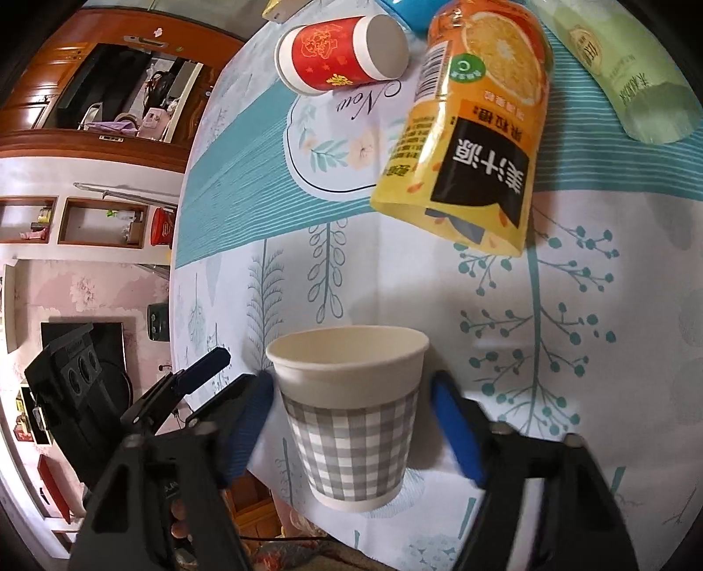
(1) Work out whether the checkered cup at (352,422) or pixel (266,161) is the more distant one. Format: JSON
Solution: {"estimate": "pixel (266,161)"}
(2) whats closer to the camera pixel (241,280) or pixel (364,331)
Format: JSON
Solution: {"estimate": "pixel (364,331)"}
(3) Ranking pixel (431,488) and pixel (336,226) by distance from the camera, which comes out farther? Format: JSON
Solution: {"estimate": "pixel (336,226)"}
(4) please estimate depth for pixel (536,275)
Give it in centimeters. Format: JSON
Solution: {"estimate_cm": 10.1}
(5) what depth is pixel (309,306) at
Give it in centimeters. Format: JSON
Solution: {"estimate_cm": 19.5}
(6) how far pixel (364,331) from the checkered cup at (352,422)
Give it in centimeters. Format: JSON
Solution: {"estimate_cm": 5.5}
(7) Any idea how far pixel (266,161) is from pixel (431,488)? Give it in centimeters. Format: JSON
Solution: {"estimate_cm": 31.6}
